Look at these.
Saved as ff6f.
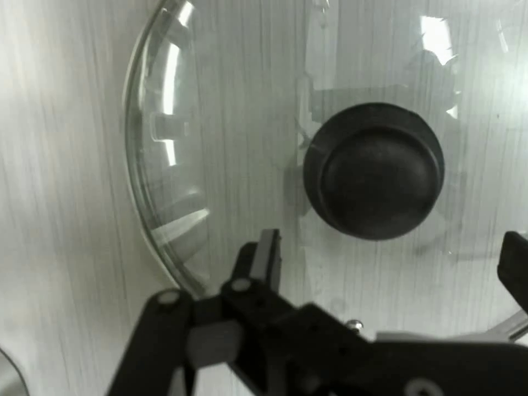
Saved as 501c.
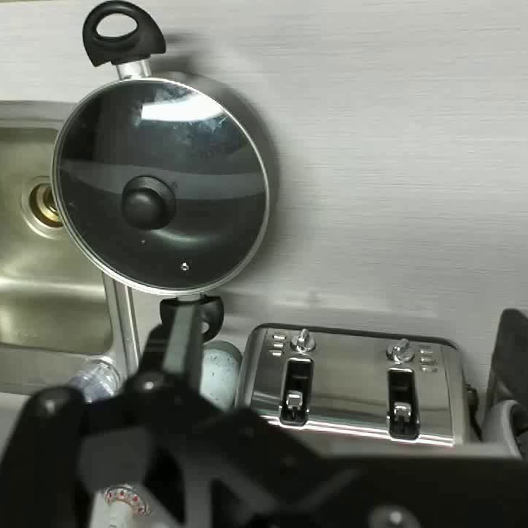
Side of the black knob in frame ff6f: right.
